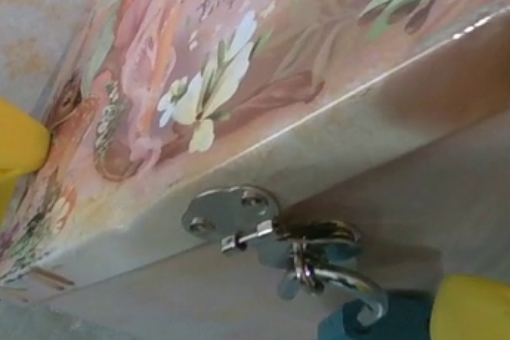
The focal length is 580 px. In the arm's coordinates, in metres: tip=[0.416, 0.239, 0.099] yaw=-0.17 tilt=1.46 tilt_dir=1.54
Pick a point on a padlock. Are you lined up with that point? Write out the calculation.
Padlock: at (398, 334)
Spot straight below the gripper: (191, 302)
Offset right in the picture: about -0.001 m
Offset up in the picture: about 0.017 m (measured parallel to the ground, though from here the point appears below the landing spot)
Picture right, in the arm's axes = (cos(yaw), sin(yaw)) = (cos(-0.17), sin(-0.17)) = (0.986, -0.169)
Picture up, in the arm's axes = (-sin(yaw), cos(yaw)) = (0.169, 0.986)
Move = offset right * picture right + offset up * picture up = -0.001 * (0.986, -0.169) + 0.017 * (0.169, 0.986) = (0.002, 0.017) m
Goal = tip + move = (0.416, 0.239) + (0.002, 0.017) = (0.418, 0.256) m
Length of the move = sqrt(0.002^2 + 0.017^2) = 0.017 m
Lined up (within 0.02 m)? 0.017 < 0.02, so yes
